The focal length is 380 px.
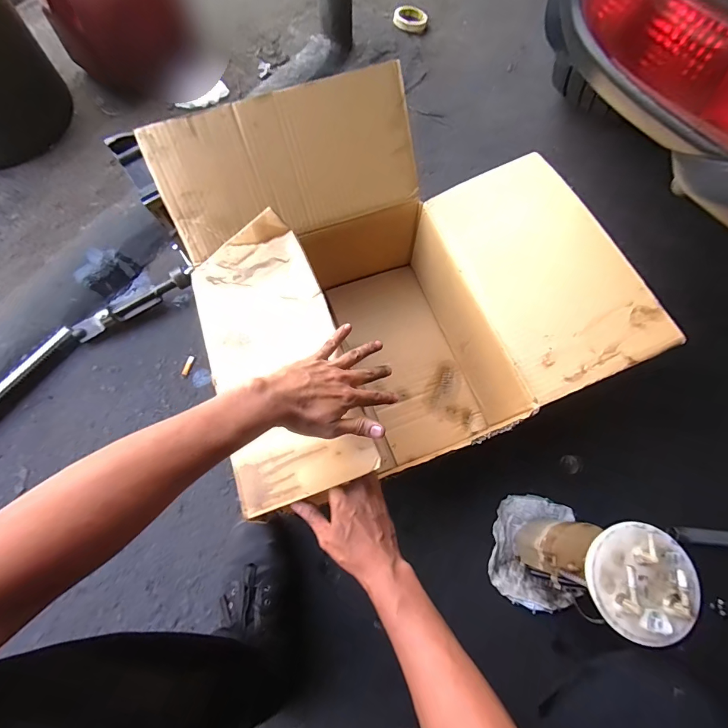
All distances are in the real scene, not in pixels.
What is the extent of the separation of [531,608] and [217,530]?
57.5cm

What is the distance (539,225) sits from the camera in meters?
0.59

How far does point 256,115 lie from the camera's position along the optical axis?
1.858ft

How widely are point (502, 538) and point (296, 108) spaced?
790mm

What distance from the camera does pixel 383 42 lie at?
44.35 inches

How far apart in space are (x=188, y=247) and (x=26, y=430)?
51.4 cm

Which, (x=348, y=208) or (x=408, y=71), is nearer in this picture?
(x=348, y=208)

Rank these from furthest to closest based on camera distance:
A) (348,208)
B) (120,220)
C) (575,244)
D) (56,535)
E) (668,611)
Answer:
(120,220), (348,208), (575,244), (668,611), (56,535)

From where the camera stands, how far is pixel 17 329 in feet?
2.62

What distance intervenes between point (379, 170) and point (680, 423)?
89.8 cm

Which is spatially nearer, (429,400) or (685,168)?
(685,168)

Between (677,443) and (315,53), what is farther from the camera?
(315,53)

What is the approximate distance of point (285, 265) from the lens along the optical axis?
1.852 feet

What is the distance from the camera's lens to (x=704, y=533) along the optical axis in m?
0.74

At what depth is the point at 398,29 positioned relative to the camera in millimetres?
1155

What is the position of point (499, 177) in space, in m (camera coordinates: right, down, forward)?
(0.226, -0.312, 0.638)

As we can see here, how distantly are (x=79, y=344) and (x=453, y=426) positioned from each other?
799mm

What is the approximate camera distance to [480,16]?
1178 mm

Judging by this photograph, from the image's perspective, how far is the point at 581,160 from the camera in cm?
96.0

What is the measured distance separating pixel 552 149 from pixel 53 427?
1.33 meters

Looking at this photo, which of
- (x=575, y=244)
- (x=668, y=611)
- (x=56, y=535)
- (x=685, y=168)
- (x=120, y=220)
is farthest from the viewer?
(x=120, y=220)

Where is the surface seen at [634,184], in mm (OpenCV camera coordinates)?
(642, -425, 906)

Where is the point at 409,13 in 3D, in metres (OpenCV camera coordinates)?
(0.138, -1.065, 1.159)
